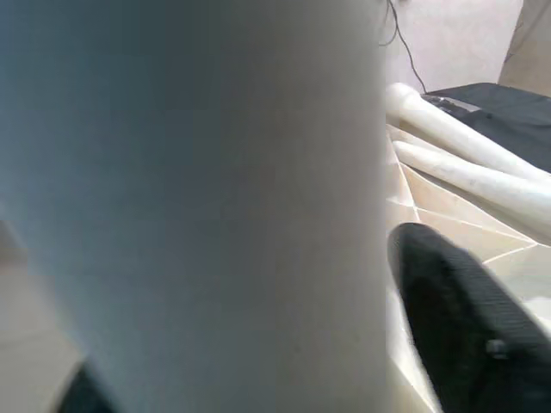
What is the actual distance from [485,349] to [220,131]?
0.179 feet

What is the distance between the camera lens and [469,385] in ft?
0.202

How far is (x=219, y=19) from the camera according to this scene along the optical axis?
0.048 metres

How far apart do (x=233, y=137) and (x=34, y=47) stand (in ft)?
0.152

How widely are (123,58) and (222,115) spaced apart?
1.5 centimetres

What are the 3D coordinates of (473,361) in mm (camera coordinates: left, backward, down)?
(-34, -59, 27)

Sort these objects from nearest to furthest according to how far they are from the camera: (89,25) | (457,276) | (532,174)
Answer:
1. (89,25)
2. (457,276)
3. (532,174)

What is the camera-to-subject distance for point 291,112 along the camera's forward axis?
1.98 inches

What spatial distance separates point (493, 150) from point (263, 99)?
0.334 meters

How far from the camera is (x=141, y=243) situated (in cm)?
5.5

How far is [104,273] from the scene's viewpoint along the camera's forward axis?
0.061 m

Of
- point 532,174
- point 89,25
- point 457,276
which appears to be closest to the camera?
point 89,25

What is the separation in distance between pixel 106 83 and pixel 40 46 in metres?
0.033

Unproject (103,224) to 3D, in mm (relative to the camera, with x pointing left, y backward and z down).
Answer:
(29, -58, 4)

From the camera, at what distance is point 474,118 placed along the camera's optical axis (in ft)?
1.923

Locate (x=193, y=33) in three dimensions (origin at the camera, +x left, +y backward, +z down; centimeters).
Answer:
(1.1, -4.8, -2.3)

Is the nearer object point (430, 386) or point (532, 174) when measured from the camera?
point (430, 386)

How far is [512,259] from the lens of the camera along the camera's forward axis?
0.214 m

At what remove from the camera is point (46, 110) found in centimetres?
4.7

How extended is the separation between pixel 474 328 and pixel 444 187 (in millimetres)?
291

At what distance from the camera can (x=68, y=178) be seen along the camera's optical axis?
5.4 cm

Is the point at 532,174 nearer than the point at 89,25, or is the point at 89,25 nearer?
the point at 89,25

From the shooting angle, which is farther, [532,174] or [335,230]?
[532,174]
